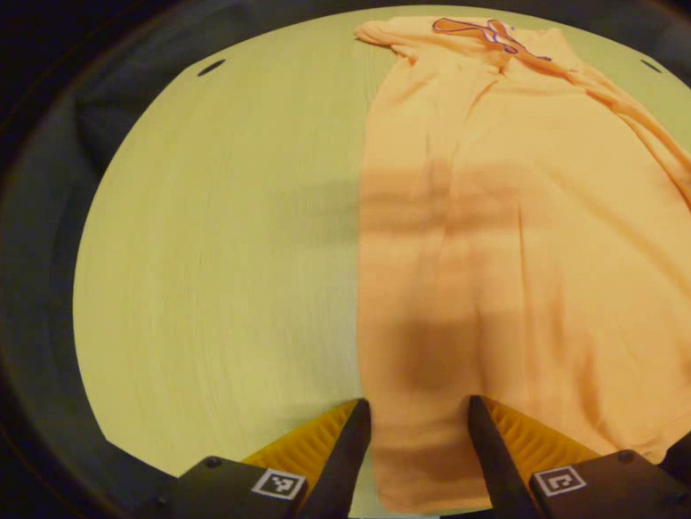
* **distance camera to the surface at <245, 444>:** 13.9 centimeters
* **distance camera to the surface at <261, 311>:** 16.3 centimeters
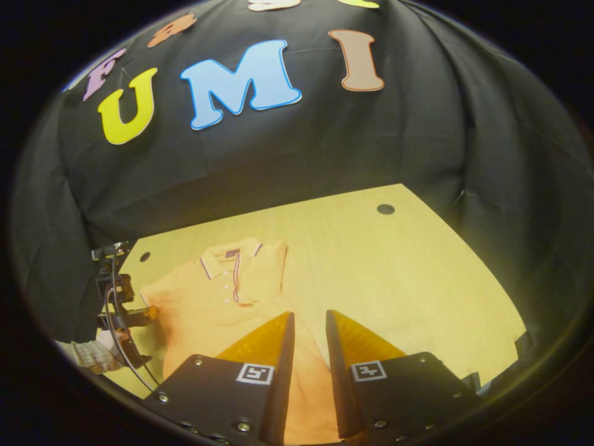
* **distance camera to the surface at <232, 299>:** 37.8 centimeters
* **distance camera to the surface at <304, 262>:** 44.9 centimeters
